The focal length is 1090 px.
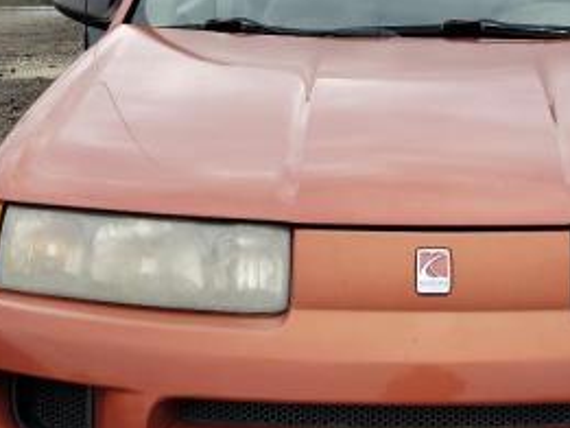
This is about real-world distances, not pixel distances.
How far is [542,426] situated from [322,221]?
0.49 m

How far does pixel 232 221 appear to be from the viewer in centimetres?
182

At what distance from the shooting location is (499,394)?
5.44 ft

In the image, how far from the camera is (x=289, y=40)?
262 centimetres

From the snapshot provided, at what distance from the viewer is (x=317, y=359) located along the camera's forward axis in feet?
5.58

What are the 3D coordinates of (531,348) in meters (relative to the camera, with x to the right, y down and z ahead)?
(0.38, 0.21, 1.67)

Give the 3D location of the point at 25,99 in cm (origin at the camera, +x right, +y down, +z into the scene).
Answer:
(-238, -106, 1058)

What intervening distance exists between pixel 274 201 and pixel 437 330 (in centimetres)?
35

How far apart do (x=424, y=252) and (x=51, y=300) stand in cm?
64

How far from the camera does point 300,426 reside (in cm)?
176

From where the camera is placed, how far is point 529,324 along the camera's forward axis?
1.69m

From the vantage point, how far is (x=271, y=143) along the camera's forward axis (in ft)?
6.46

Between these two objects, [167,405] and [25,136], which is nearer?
[167,405]

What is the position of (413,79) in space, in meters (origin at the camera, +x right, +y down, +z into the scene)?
(0.27, -0.28, 2.24)

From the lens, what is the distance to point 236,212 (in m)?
1.82

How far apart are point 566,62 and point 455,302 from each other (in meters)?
0.88

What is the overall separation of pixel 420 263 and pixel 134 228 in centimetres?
49

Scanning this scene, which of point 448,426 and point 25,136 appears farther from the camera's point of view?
point 25,136

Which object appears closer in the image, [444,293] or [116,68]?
[444,293]

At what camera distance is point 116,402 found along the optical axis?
5.85 ft

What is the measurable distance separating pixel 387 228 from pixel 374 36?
3.35ft
